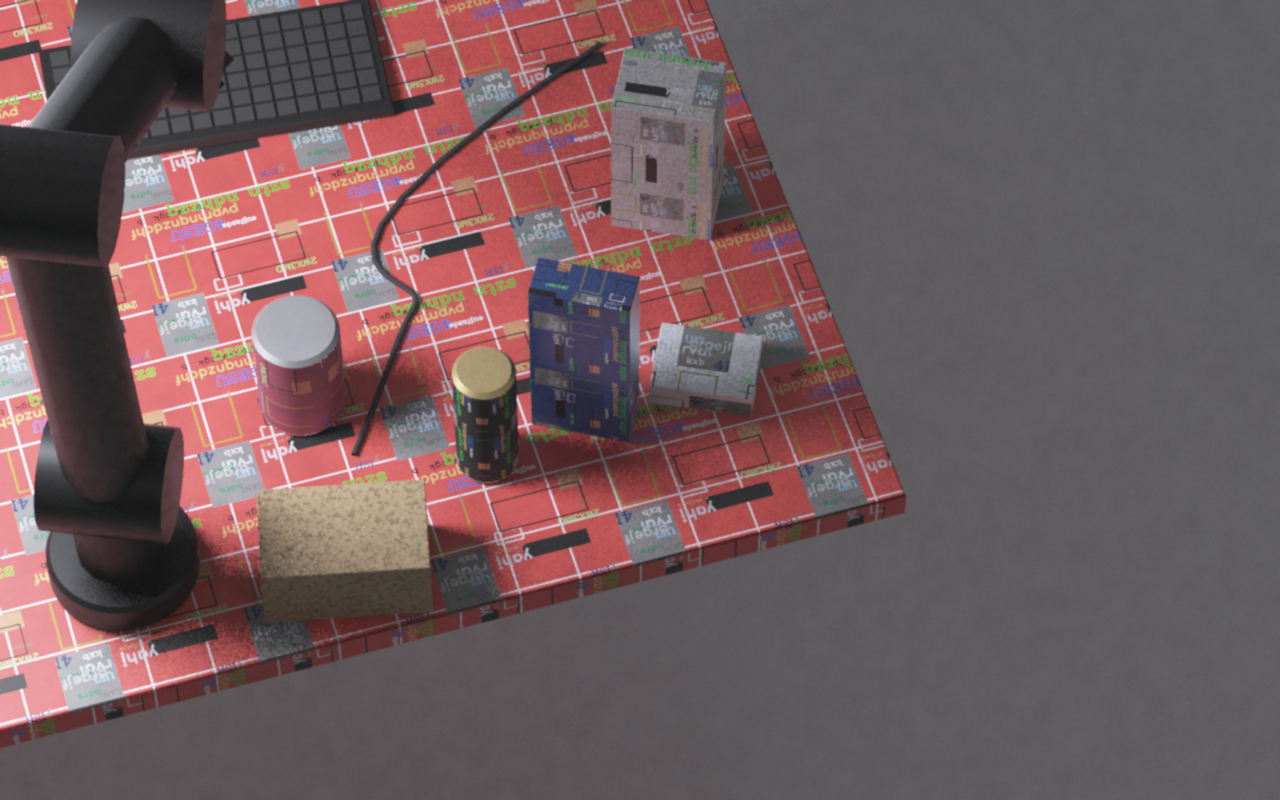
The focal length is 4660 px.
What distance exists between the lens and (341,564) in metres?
3.803

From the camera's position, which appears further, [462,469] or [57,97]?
[462,469]

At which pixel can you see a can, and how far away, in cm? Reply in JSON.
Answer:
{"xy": [299, 365], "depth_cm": 386.8}

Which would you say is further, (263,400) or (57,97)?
(263,400)

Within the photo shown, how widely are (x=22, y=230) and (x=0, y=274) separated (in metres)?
0.725

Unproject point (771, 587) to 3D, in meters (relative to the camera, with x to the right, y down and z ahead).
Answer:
(0.141, 0.200, 4.976)

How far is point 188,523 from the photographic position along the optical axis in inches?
152.21

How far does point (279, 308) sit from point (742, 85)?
1.544 metres

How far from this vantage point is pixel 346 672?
4.916 meters

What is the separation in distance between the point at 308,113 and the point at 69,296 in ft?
2.401

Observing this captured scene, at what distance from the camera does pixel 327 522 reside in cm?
382.5

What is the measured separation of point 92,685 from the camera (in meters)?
3.819

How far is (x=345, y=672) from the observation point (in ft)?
16.128

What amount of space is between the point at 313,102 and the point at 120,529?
55.6cm

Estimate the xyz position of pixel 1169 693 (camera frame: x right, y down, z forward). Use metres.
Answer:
(0.558, 0.309, 4.905)

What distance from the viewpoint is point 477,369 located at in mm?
3833

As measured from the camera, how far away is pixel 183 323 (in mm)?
4022
